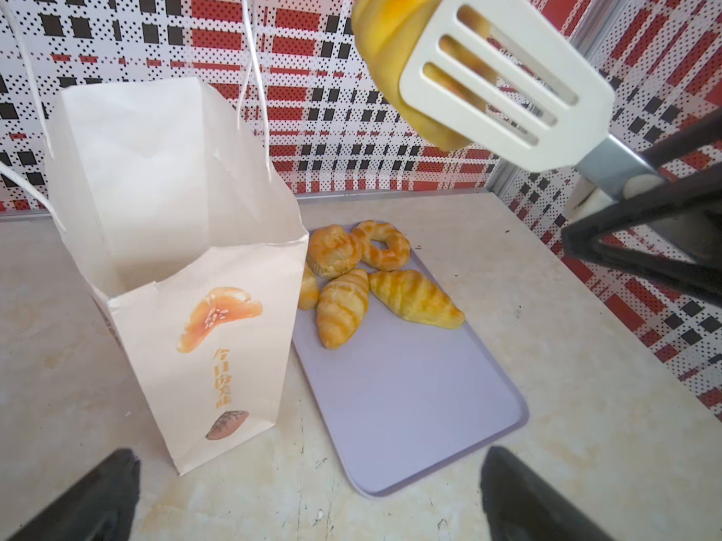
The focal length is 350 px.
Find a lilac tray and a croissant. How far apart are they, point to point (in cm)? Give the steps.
Lilac tray: pixel (418, 399), depth ≈ 44.5 cm
Croissant: pixel (415, 299), depth ≈ 50.3 cm
Offset across the image ≈ 11.4 cm
Depth offset = 50.3 - 44.5 = 5.8 cm
Total distance = √(offset across the image² + depth offset²) = √(11.4² + 5.8²) = 12.8 cm
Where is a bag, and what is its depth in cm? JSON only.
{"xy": [171, 205], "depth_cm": 38.0}
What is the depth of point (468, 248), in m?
0.68
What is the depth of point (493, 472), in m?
0.09
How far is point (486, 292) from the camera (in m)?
0.60
